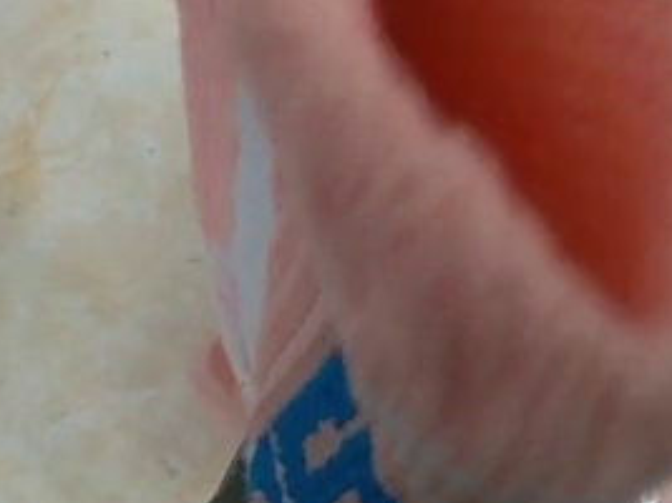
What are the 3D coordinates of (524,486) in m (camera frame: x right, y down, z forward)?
(0.009, 0.011, 0.052)

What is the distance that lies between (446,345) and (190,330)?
0.412 m

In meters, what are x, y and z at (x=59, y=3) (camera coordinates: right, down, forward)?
(-0.130, -0.116, 0.513)

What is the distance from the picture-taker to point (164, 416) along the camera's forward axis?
44.3 cm

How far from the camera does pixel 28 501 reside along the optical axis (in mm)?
425

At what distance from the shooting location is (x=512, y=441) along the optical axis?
5.2 cm

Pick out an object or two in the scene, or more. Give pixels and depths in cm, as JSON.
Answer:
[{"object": "pink sock", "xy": [494, 71], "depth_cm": 6.0}]

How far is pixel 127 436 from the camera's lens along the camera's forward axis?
1.440 feet

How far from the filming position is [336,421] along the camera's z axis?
2.52 inches

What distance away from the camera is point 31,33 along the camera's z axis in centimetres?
50.6

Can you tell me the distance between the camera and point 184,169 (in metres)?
0.486

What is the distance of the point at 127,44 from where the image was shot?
508mm

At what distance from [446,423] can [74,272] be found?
1.398ft
